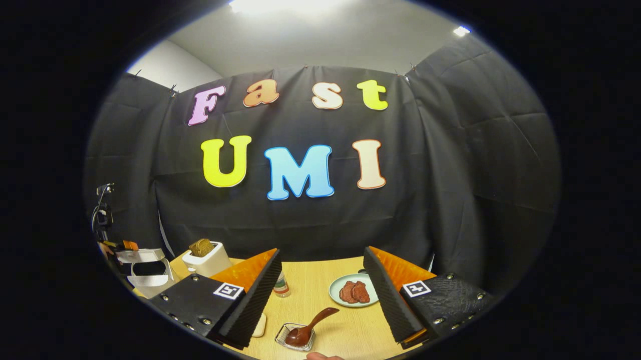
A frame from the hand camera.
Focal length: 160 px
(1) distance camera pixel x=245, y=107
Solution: It's 30.8 inches away.
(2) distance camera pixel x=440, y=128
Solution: It's 26.8 inches away.
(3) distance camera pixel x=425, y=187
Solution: It's 31.4 inches away.
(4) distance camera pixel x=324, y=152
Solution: It's 31.5 inches away.
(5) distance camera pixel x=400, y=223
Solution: It's 31.7 inches away.
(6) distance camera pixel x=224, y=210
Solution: It's 30.3 inches away.
